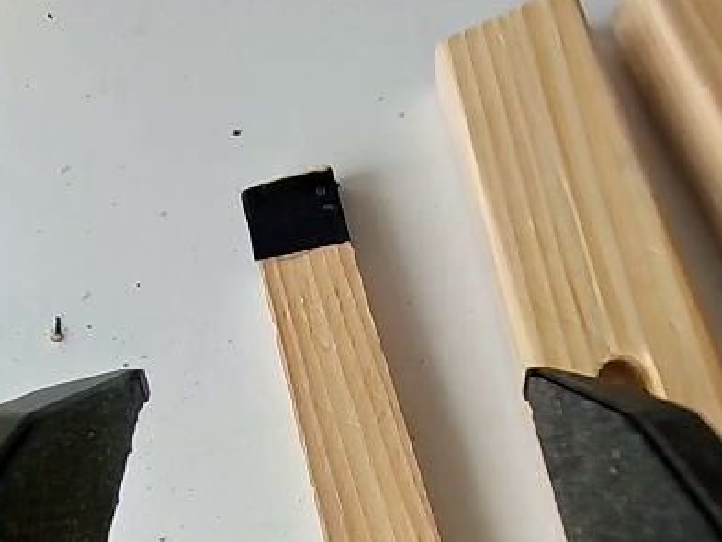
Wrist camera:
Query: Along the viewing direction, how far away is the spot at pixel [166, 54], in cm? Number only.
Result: 19.5
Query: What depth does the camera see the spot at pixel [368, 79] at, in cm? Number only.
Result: 17.9
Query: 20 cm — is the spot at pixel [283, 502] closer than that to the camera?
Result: yes
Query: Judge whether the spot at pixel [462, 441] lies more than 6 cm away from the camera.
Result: yes
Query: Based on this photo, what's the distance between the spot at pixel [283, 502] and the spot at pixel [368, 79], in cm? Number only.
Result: 12.6
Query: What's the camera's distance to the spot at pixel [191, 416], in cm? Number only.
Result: 14.2
